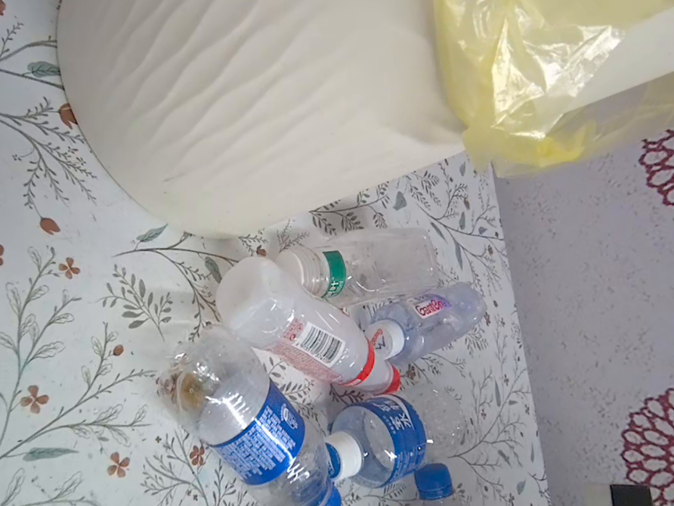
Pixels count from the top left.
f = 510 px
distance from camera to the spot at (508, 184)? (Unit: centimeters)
About 90.3cm.

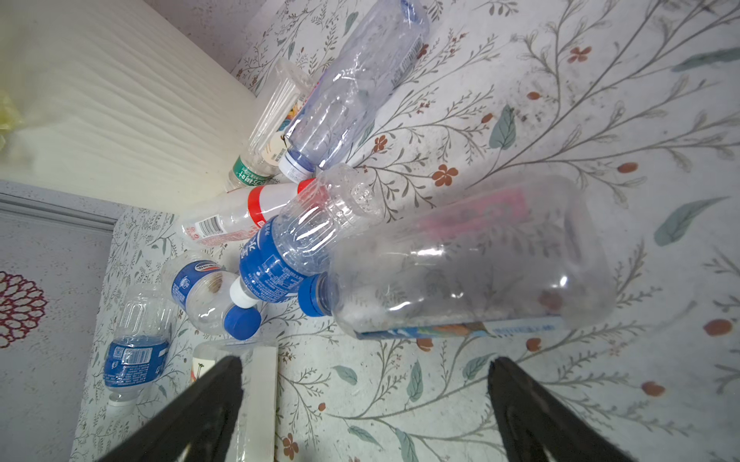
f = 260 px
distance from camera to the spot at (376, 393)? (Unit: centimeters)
About 19.1cm.

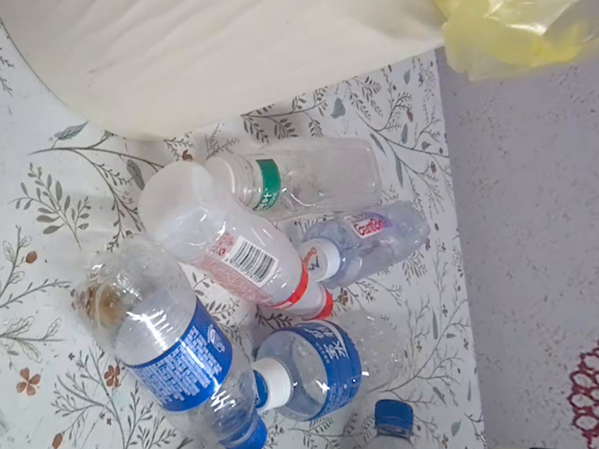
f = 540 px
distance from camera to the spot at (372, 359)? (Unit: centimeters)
About 55.1cm.

